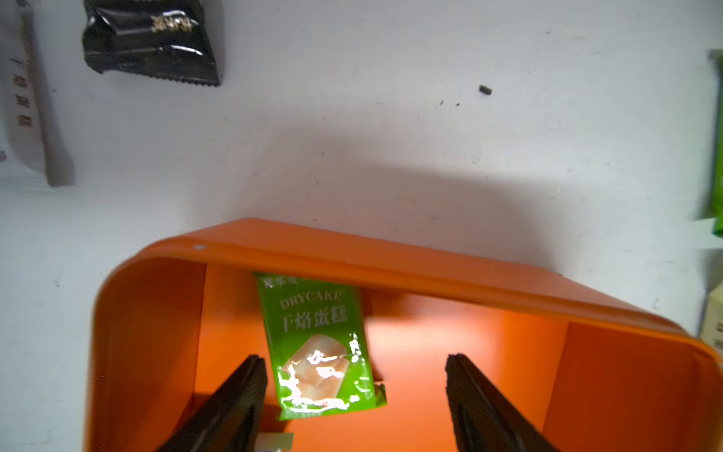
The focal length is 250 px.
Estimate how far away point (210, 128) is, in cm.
11.9
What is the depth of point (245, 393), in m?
0.08
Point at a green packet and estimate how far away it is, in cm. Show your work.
Location: (312, 311)
Endpoints: (269, 348), (363, 333)
Apparent span = sqrt((363 - 269)**2 + (348 - 333)**2) = 95 px
Physical span ~ 4.2 cm
Depth = focal length * physical span / apparent span = 250 * 4.2 / 95 = 11.1 cm
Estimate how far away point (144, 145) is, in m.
0.12
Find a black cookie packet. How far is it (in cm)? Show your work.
Location: (141, 36)
Endpoints: (82, 43), (209, 43)
Apparent span = 209 - 82 = 127 px
Physical span ~ 5.1 cm
Depth = focal length * physical span / apparent span = 250 * 5.1 / 127 = 10.0 cm
